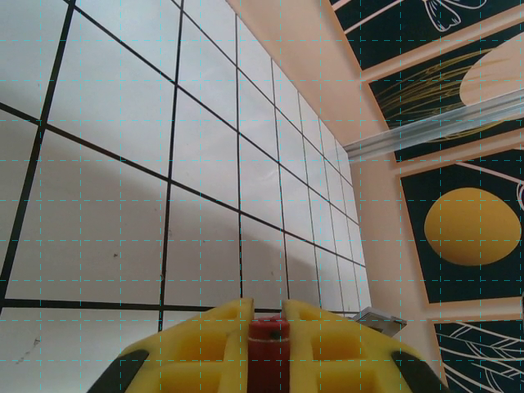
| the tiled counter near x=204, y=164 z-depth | 315 mm |
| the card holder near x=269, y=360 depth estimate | 63 mm |
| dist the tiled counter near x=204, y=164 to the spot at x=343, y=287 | 383 mm |
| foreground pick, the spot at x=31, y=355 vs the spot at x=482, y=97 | The spot at x=31, y=355 |
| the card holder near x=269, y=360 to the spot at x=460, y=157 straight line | 861 mm |
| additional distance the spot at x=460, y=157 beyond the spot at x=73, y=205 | 575 mm |
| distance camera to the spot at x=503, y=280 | 653 mm |
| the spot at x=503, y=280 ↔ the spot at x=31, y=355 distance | 789 mm |
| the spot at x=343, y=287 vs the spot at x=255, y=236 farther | The spot at x=343, y=287 |
